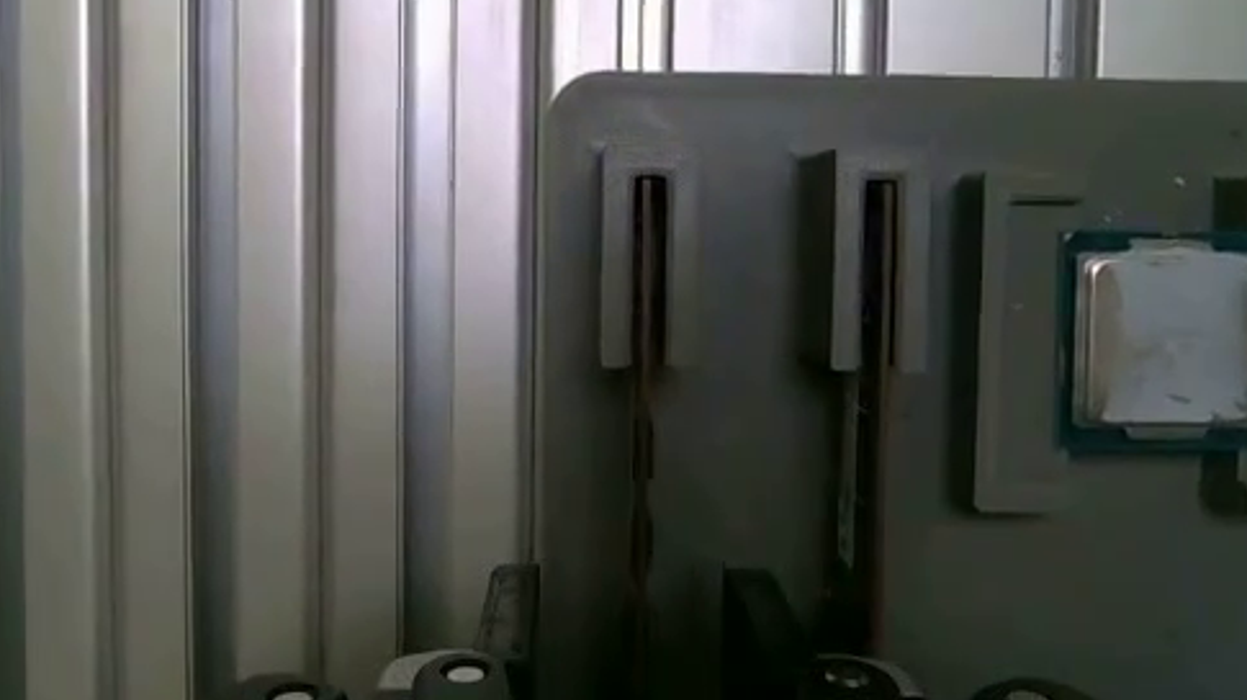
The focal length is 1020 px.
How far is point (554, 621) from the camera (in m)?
0.18
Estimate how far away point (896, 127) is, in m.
0.17
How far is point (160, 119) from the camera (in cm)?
18.5
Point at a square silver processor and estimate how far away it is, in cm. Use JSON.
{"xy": [1168, 312], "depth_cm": 16.7}
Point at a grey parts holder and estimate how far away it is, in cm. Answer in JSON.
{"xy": [1196, 588], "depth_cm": 18.1}
